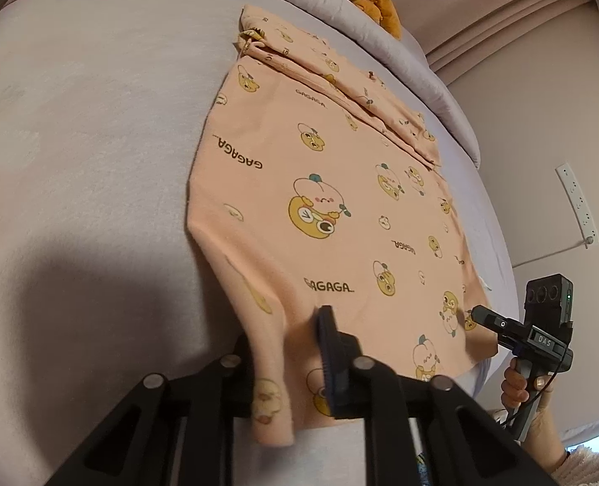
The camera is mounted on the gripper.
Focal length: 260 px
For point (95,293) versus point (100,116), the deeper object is point (100,116).
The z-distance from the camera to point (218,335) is 97 millimeters.
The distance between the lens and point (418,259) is 215 millimeters.
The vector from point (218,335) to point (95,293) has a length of 53 millimeters.
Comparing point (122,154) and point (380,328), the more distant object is point (380,328).
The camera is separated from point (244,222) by 121 millimeters.
